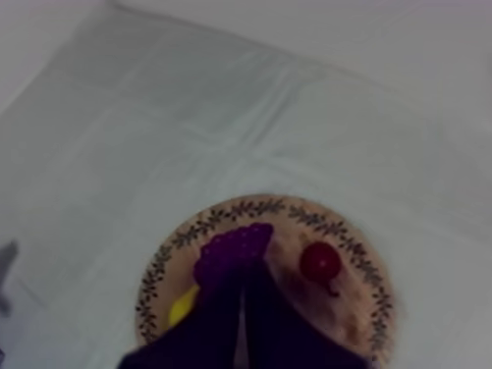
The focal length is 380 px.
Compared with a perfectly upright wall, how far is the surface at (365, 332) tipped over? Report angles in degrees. 81°
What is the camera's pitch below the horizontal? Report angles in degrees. 62°
